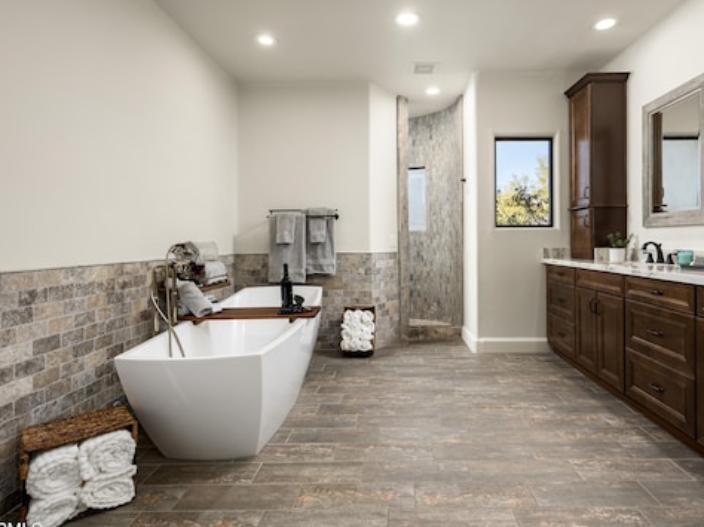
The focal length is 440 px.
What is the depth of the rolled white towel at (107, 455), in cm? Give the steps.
Endpoints: (78, 461), (136, 446)
Physical span: about 24.6 cm
Span in pixels = sqrt((136 - 78)^2 + (461 - 446)^2) = 60 px
Distance from the camera = focal length * physical span / span in pixels = 440 * 24.6 / 60 = 180.4 cm
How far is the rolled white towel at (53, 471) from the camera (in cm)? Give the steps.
Endpoints: (25, 479), (81, 479)
Physical span: about 21.5 cm
Span in pixels = 81 - 25 = 56 px
Distance from the camera = focal length * physical span / span in pixels = 440 * 21.5 / 56 = 168.9 cm
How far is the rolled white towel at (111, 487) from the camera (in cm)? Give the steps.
Endpoints: (80, 500), (135, 482)
Physical span: about 23.3 cm
Span in pixels = sqrt((135 - 80)^2 + (500 - 482)^2) = 58 px
Distance from the camera = focal length * physical span / span in pixels = 440 * 23.3 / 58 = 176.8 cm
